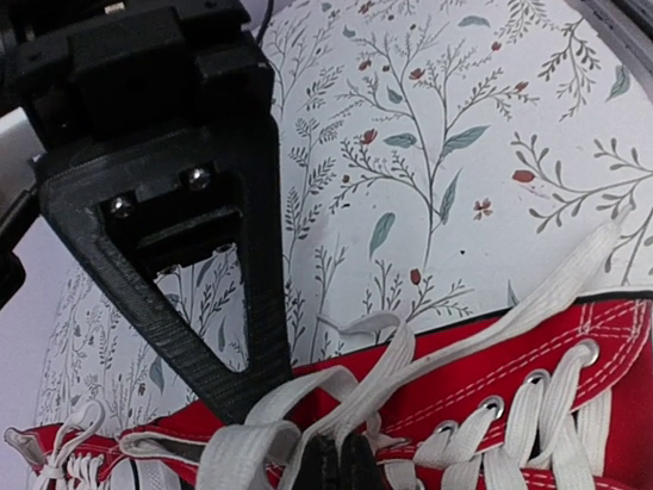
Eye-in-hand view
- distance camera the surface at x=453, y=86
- 22.5 cm
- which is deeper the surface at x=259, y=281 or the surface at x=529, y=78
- the surface at x=529, y=78
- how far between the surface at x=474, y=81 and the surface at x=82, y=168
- 21.1 cm
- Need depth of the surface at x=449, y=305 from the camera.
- 17.0 cm
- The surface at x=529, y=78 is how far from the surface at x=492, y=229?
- 9.5 cm
